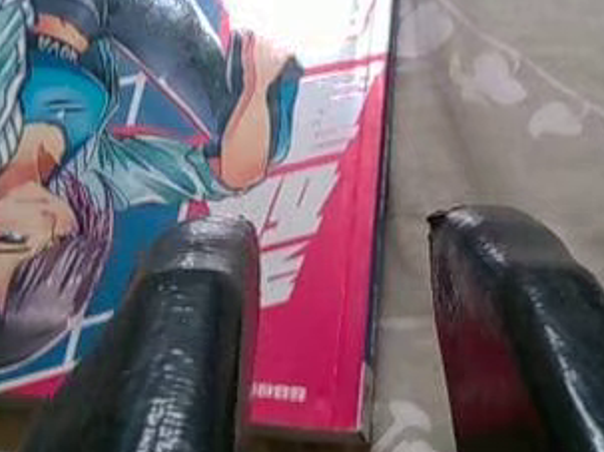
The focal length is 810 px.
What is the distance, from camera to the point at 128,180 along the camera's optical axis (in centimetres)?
21.9

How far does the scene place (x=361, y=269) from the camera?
20.7 cm

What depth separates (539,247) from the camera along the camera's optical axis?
0.285ft

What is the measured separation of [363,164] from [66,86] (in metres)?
0.09

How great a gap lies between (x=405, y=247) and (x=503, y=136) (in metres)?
0.05

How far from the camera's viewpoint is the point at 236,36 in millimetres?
243

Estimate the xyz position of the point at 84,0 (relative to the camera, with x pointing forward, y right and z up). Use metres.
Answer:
(0.248, -0.068, 0.070)

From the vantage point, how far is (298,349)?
7.75 inches

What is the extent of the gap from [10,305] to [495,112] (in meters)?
0.14

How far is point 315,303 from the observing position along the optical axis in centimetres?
20.3

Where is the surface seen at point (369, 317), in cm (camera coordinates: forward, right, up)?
(20.1, 1.7, -2.3)

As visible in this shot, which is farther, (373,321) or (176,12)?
(176,12)

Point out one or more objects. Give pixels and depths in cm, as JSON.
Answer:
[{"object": "book", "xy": [100, 96], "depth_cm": 23.2}]

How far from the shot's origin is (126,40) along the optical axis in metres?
0.24

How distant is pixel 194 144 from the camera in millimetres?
225

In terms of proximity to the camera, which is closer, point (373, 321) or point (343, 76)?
point (373, 321)

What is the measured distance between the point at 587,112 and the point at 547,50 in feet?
0.08

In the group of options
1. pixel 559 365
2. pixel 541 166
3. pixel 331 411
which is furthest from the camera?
pixel 541 166
